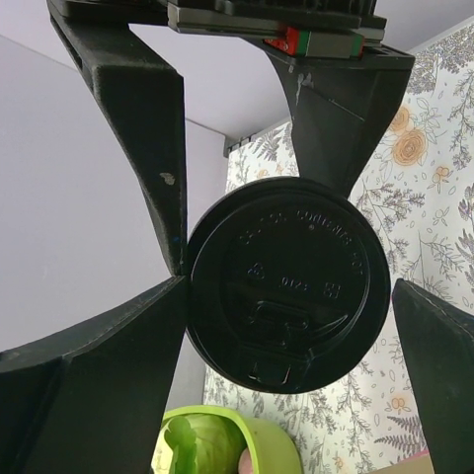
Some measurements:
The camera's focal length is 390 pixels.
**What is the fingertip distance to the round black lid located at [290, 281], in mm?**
3

